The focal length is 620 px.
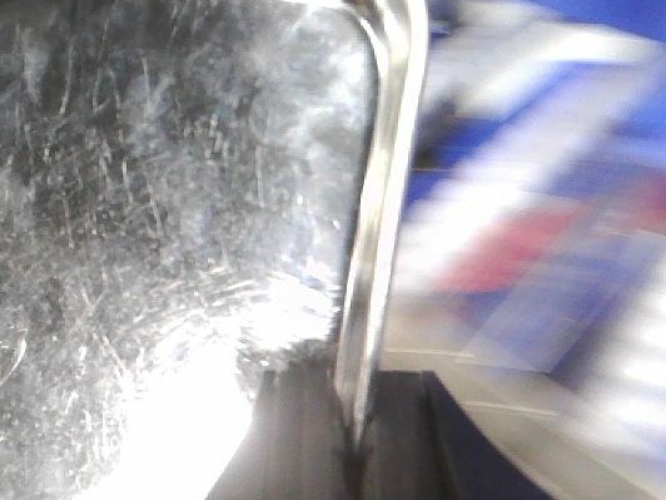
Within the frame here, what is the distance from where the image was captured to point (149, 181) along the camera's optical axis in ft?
0.444

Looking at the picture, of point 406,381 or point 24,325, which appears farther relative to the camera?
point 24,325

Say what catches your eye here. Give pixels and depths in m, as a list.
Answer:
- tray (153, 217): 0.135 m

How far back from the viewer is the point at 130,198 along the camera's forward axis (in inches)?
5.39

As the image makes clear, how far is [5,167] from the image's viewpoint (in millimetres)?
147

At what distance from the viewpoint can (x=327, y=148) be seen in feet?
0.422

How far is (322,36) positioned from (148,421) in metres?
0.091

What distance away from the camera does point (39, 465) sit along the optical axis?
5.62 inches

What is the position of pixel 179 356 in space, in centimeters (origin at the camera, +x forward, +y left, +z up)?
(13.5, 3.3, -2.3)

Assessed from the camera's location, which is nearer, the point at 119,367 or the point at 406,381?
the point at 406,381

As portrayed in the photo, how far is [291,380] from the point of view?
112 mm

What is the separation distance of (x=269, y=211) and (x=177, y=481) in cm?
6.4

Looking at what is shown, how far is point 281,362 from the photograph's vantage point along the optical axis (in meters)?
0.132

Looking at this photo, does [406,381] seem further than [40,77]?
No

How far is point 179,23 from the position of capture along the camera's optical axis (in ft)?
0.443

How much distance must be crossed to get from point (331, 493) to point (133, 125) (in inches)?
3.57

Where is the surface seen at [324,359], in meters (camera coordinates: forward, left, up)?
(0.130, 0.002, -0.023)
